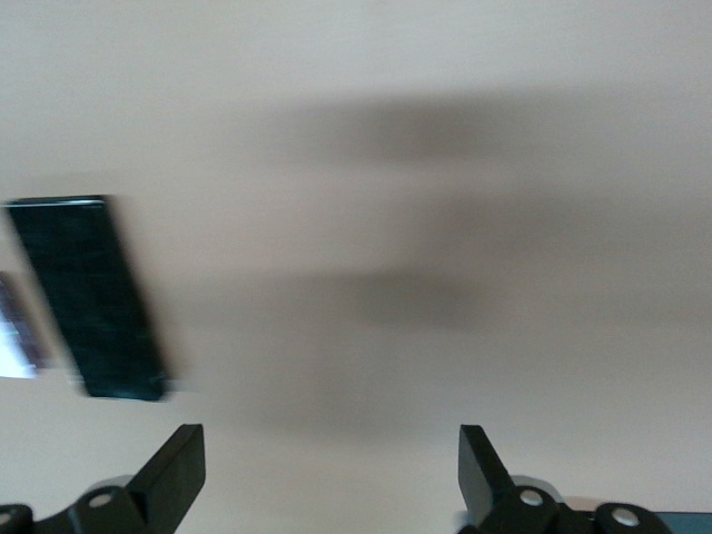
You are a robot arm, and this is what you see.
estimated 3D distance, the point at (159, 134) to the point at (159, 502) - 19.9 centimetres
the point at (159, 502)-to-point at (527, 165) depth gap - 10.6 centimetres
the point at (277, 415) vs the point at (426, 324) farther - the point at (277, 415)
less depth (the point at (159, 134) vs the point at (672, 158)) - the point at (672, 158)
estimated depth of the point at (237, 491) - 38.1 centimetres
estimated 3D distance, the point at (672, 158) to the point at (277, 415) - 30.0 centimetres
